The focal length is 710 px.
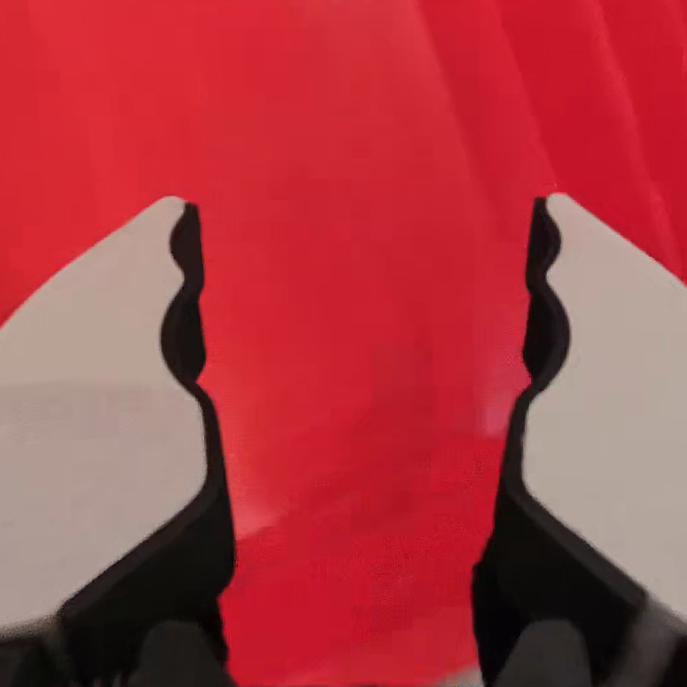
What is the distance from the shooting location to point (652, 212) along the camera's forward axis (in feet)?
0.530

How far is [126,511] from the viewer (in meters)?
0.073

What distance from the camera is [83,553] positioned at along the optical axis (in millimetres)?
70

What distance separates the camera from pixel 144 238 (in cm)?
11.1

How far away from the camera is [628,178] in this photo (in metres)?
0.167
